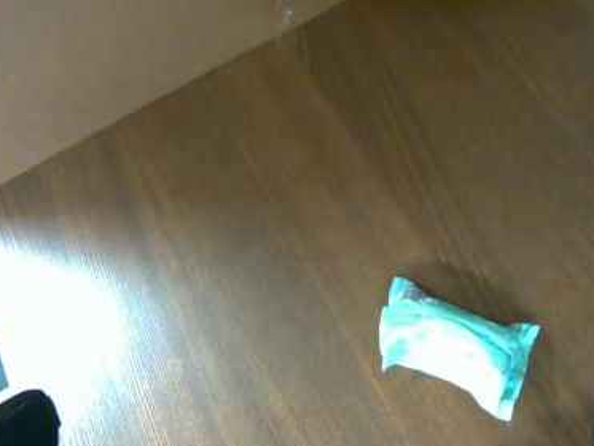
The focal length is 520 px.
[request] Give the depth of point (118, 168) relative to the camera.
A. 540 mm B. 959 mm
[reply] A. 540 mm
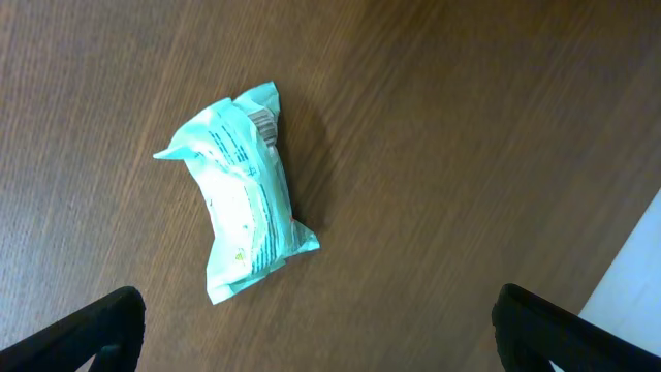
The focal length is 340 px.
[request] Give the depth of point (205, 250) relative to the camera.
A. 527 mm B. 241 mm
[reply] B. 241 mm
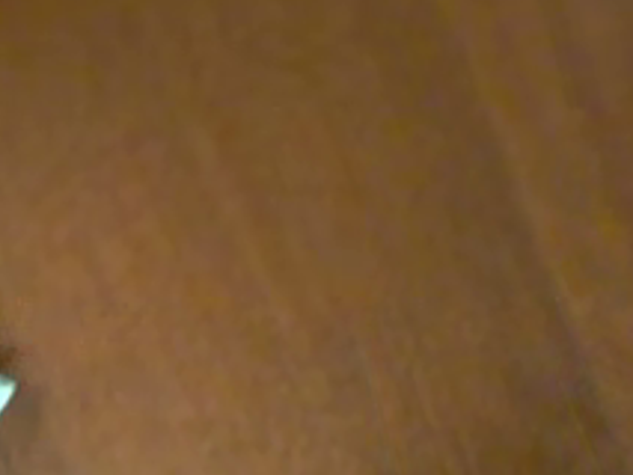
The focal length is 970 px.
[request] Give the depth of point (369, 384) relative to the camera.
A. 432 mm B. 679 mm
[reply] A. 432 mm
